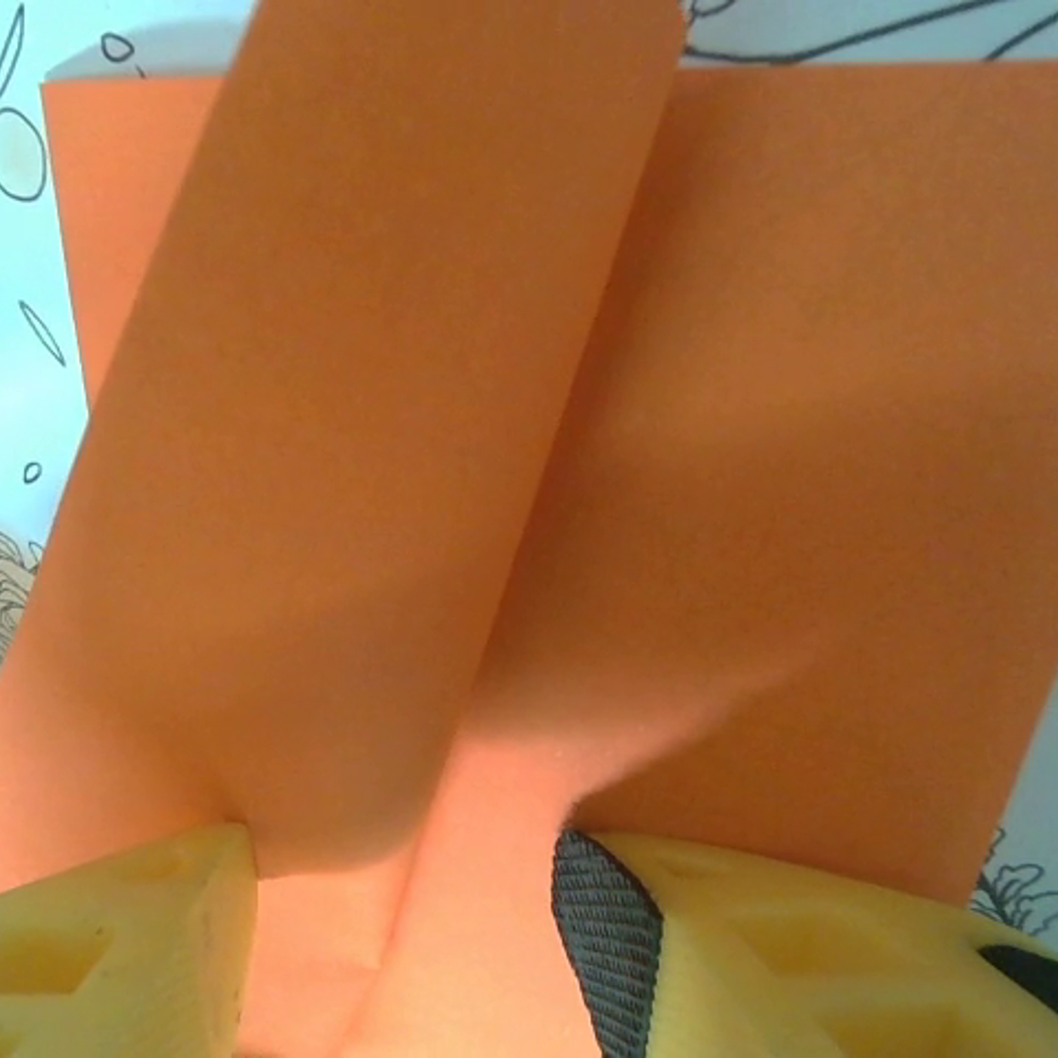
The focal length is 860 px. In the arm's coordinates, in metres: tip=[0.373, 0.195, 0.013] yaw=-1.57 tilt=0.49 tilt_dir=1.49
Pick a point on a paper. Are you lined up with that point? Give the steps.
Paper: at (836, 408)
Spot straight below the gripper: (429, 856)
Gap right in the picture: about 0.032 m
Gap up in the picture: about 0.053 m
Picture right, in the arm's axes = (cos(yaw), sin(yaw)) = (cos(-1.57), sin(-1.57)) = (0.001, -1.000)
Picture up, in the arm's axes = (-sin(yaw), cos(yaw)) = (1.000, 0.001)
Move = gap right * picture right + gap up * picture up = 0.032 * (0.001, -1.000) + 0.053 * (1.000, 0.001) = (0.053, -0.032) m
New position = tip + move = (0.373, 0.195) + (0.053, -0.032) = (0.426, 0.163) m
Distance to move = sqrt(0.053^2 + (-0.032)^2) = 0.062 m
Lined up (within 0.02 m)? 0.062 >= 0.02, so no
